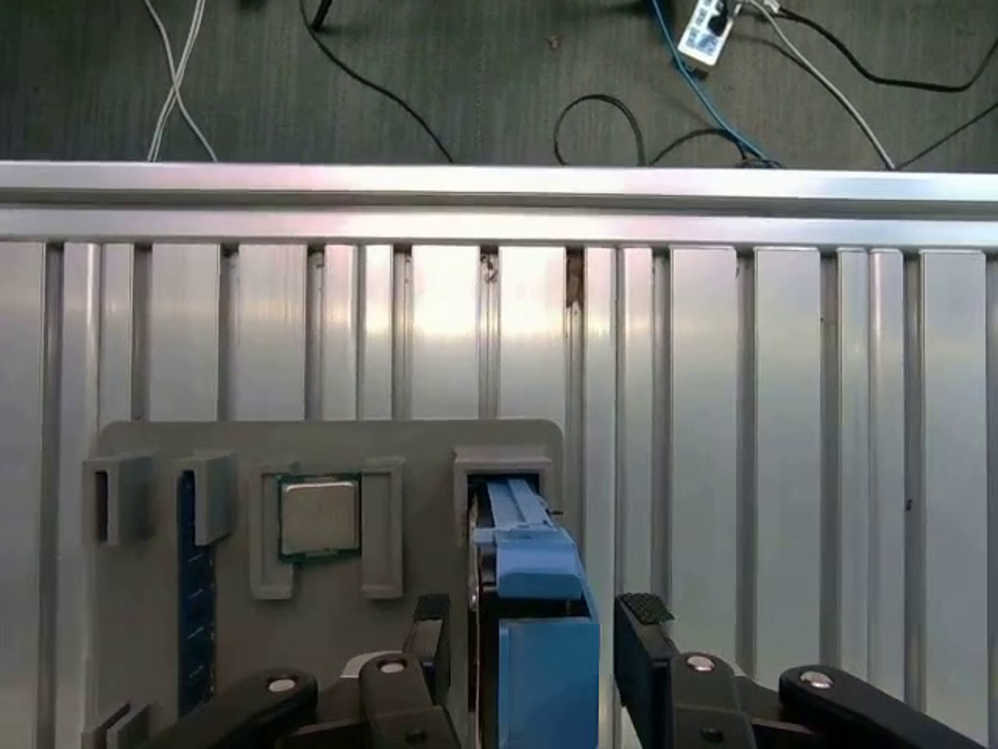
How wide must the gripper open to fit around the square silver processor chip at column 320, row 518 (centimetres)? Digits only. 3
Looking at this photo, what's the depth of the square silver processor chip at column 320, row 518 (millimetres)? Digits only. 264
